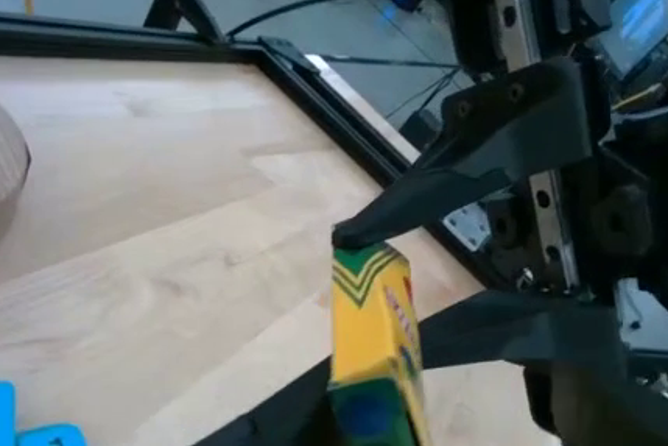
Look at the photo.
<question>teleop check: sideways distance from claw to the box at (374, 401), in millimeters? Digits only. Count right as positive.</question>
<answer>-14</answer>
